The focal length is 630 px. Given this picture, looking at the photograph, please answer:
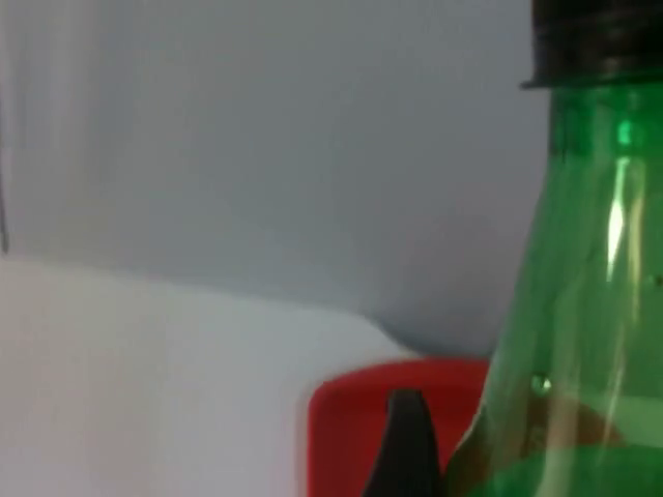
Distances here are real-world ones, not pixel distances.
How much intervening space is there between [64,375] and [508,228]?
11.75 inches

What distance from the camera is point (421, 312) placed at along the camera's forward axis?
0.50m

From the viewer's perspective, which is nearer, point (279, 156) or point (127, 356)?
point (279, 156)

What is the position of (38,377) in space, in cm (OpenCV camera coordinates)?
(-18.5, 7.3, 40.0)

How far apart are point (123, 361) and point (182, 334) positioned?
43 mm

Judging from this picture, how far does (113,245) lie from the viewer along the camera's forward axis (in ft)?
1.42

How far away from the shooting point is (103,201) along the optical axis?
15.58 inches

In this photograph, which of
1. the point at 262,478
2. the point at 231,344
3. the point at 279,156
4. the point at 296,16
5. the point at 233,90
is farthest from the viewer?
the point at 231,344

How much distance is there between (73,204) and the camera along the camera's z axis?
0.40 metres

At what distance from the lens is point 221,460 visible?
1.326 ft

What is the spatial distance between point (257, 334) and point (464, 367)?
0.503ft

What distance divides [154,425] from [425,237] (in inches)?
8.35

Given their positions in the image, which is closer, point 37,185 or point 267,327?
point 37,185

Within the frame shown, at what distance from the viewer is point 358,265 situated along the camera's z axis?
449 millimetres

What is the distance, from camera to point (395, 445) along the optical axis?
0.302 feet

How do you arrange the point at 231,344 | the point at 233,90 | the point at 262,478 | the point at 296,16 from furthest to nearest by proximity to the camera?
1. the point at 231,344
2. the point at 262,478
3. the point at 233,90
4. the point at 296,16

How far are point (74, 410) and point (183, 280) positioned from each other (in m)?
0.12

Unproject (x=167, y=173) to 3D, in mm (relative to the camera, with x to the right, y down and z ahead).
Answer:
(-99, -51, 375)

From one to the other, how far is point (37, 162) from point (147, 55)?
0.360 feet

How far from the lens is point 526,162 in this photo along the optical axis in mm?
362

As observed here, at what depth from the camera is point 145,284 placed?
46.0 centimetres

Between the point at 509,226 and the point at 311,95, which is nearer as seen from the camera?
the point at 311,95

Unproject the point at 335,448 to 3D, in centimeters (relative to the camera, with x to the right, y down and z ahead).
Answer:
(0.0, 12.5, 42.3)
